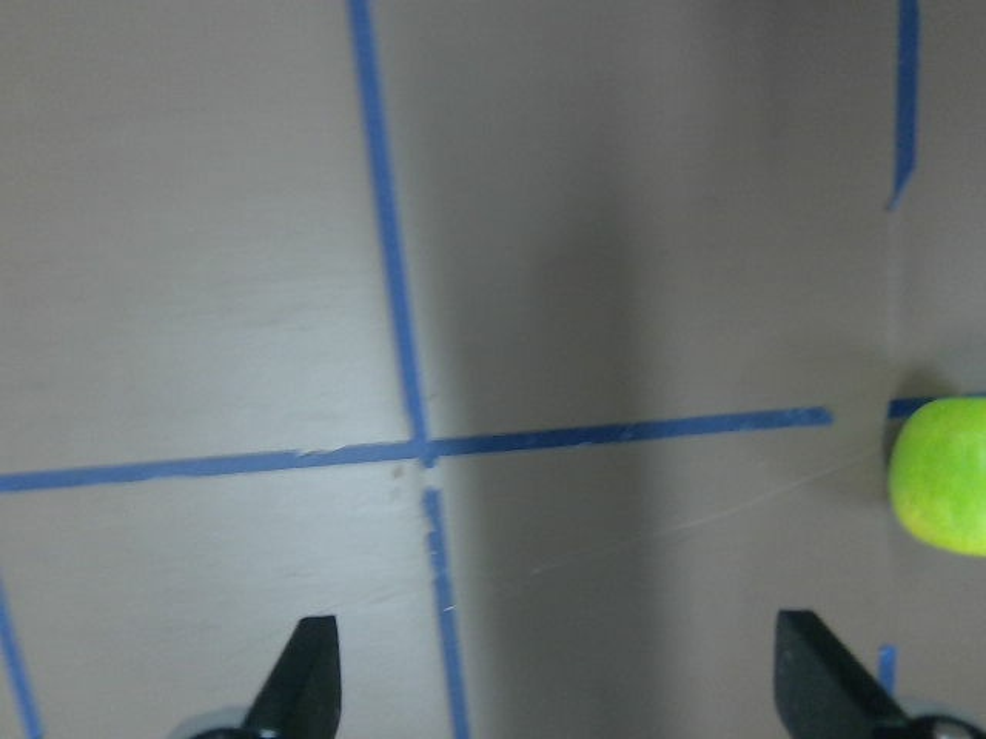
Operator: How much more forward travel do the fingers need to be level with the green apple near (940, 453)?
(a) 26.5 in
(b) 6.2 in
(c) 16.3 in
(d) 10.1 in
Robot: (b) 6.2 in
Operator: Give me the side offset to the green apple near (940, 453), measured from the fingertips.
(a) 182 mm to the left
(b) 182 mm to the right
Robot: (b) 182 mm to the right
